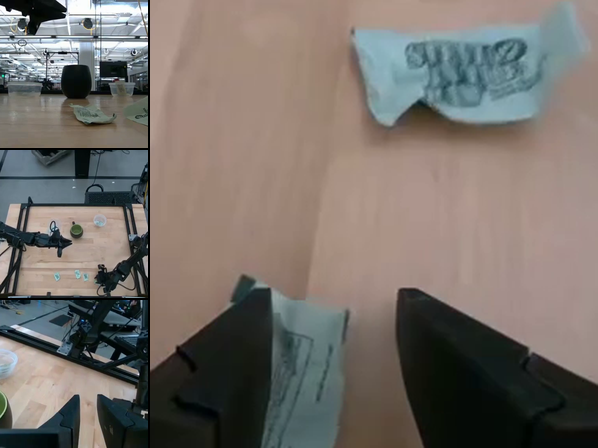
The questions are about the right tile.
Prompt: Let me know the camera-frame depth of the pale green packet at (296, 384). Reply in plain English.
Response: About 11cm.

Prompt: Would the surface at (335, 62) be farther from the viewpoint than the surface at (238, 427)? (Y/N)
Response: Y.

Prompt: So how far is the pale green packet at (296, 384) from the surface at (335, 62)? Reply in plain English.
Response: Roughly 8cm in a straight line.

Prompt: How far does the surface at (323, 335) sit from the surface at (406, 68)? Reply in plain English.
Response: Best guess: 7cm.

